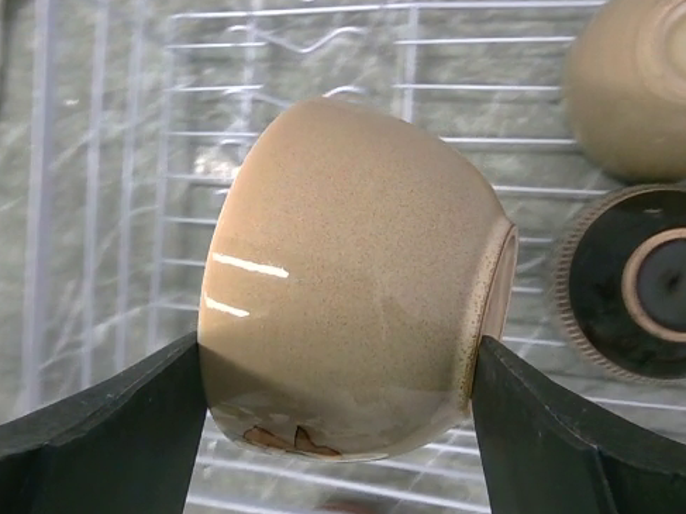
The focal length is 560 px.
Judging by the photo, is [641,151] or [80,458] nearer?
[80,458]

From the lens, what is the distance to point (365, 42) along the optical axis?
1.239ft

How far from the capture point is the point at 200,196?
409 millimetres

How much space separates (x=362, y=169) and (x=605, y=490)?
92 mm

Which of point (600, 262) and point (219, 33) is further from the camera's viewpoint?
point (219, 33)

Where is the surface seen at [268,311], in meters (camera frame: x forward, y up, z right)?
(0.127, -0.013, -0.017)

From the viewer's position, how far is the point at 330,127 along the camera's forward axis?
147 millimetres

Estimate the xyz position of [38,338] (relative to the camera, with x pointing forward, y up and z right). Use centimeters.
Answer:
(44.5, -6.6, -24.4)

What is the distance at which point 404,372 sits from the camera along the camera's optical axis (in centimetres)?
12.7

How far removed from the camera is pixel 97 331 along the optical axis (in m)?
0.432

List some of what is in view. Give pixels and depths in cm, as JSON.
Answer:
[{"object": "tan bowl", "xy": [355, 309], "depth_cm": 12.6}, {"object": "black-brown bowl", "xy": [658, 282], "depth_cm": 25.3}]

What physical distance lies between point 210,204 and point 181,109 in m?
0.075

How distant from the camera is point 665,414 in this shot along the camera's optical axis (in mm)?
327

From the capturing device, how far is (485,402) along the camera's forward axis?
12.8 centimetres

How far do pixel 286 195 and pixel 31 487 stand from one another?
0.268 feet

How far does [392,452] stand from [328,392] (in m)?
0.029

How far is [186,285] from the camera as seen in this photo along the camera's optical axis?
0.412m

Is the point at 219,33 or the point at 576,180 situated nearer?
the point at 576,180
